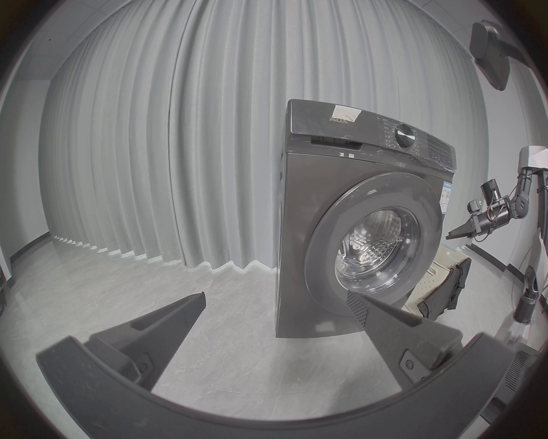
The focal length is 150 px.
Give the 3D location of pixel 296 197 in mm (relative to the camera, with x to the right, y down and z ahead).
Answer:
(51, -50, 343)

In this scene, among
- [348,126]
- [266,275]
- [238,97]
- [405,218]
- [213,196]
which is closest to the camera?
[348,126]

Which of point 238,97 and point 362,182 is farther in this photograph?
point 238,97

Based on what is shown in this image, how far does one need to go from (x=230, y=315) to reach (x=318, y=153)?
792mm

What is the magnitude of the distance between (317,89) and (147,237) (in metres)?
1.524

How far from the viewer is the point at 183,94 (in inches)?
24.93

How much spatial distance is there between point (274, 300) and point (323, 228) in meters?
0.617

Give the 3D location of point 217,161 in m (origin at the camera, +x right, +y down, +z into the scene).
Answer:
(-0.332, -0.342, 0.823)

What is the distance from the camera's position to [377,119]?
0.889ft

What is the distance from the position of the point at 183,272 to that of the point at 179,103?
109.2 centimetres

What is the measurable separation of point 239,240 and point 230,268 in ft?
0.829

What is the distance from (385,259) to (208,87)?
1220 mm

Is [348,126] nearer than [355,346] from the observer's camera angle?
Yes

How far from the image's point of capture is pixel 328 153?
11.96 inches

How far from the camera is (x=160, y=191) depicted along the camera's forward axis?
0.828m

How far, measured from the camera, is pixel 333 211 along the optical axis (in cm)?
32.0

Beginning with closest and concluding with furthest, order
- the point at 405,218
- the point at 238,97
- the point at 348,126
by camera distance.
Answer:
the point at 348,126 < the point at 405,218 < the point at 238,97

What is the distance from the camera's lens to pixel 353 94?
2.233 feet

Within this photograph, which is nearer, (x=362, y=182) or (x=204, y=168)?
(x=362, y=182)

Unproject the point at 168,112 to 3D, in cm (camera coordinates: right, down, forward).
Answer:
(-61.1, -61.8, 63.4)

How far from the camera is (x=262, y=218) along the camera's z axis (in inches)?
35.84

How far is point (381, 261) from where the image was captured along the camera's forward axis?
1.645 feet

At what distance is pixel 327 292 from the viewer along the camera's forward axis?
1.342ft
